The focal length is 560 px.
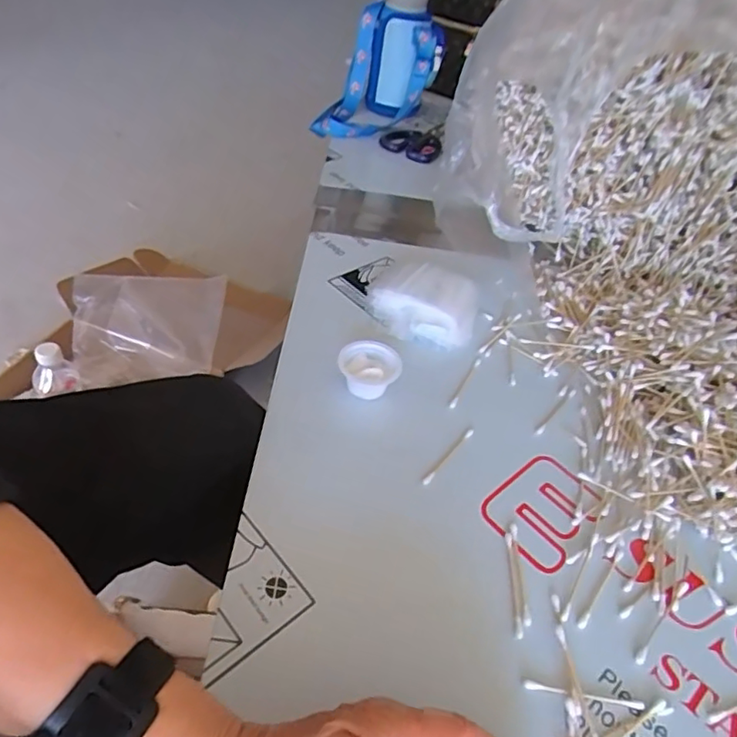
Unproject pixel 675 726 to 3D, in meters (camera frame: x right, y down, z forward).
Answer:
(0.182, 0.213, 0.333)

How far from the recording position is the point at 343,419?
489 mm

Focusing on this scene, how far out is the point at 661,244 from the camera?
623mm

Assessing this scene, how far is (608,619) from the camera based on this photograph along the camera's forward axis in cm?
37.4

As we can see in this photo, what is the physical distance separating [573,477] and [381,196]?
1.559ft

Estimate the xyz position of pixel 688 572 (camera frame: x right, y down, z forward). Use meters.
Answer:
(0.232, 0.148, 0.407)

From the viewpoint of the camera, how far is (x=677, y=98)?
0.587 meters

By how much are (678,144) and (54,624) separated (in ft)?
2.187

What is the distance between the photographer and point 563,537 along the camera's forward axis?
1.359ft

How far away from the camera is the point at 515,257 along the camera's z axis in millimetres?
672

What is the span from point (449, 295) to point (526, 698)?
0.346 meters

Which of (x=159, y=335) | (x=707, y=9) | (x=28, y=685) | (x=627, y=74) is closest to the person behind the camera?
(x=28, y=685)

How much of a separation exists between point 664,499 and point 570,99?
41.8cm

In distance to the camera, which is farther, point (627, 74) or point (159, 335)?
point (159, 335)

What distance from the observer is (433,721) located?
0.873ft

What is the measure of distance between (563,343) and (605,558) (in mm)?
221

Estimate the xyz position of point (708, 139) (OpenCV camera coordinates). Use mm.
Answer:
(345, -232, 569)

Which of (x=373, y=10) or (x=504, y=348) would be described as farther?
(x=373, y=10)

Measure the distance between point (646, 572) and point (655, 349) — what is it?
204mm

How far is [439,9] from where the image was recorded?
0.952 m

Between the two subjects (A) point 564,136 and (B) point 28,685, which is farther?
(A) point 564,136

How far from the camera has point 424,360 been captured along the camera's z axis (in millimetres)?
533

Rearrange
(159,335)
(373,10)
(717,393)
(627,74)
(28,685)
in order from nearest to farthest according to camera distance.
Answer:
1. (28,685)
2. (717,393)
3. (627,74)
4. (373,10)
5. (159,335)
